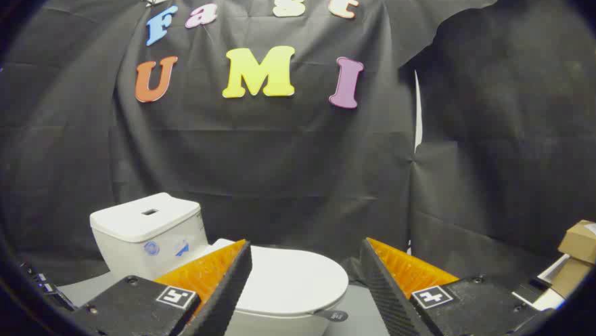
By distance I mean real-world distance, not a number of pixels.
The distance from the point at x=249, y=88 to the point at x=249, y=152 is 0.40 m.
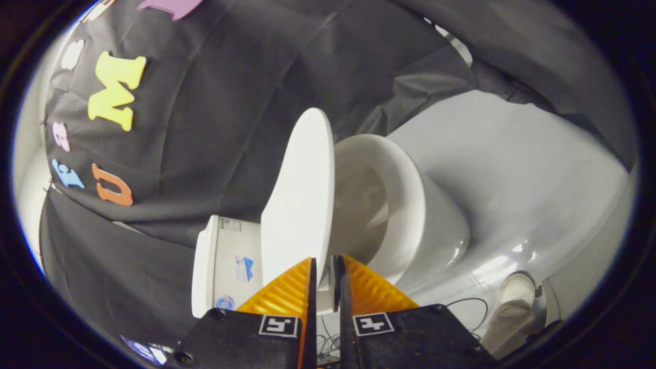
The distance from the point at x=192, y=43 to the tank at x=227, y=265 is 0.91 m.
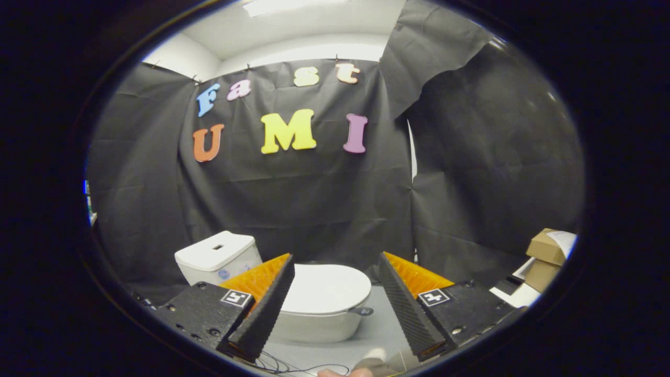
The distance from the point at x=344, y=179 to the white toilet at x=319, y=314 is 0.96 m.
